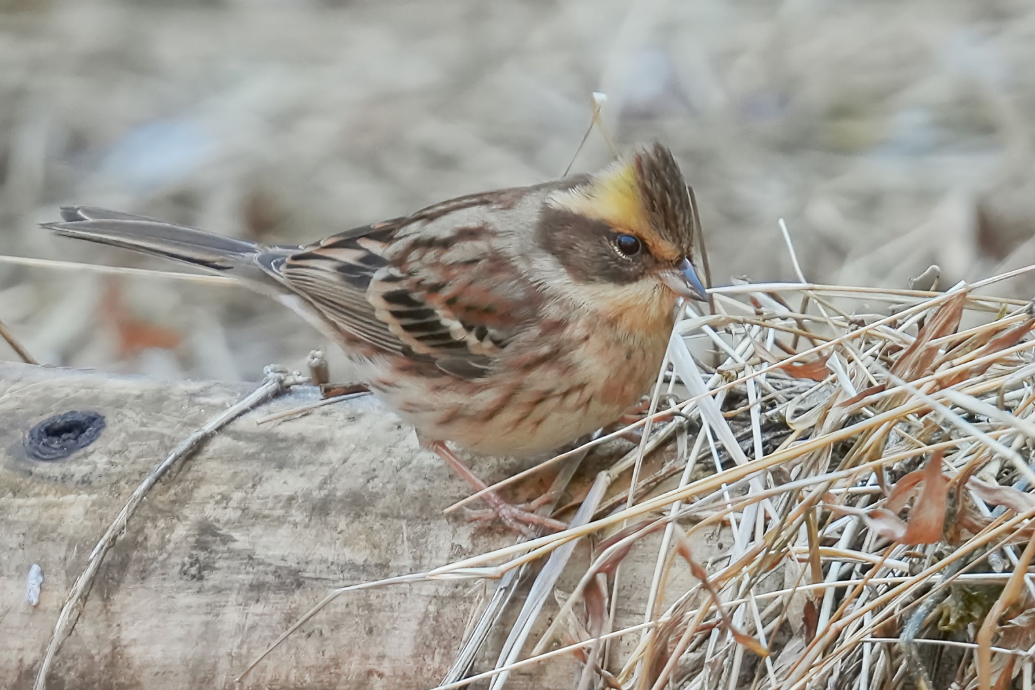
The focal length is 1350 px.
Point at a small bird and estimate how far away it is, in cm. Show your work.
Position in the image: (479, 299)
Edges: (50, 227), (702, 294)
Apparent span = sqrt((702 - 50)^2 + (294 - 227)^2) = 655 px
True span ≈ 14.5 cm
Distance = focal length * true span / apparent span = 1350 * 14.5 / 655 = 29.9 cm
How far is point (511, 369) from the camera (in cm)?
29.4
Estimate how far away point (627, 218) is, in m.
0.287
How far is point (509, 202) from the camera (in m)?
0.317
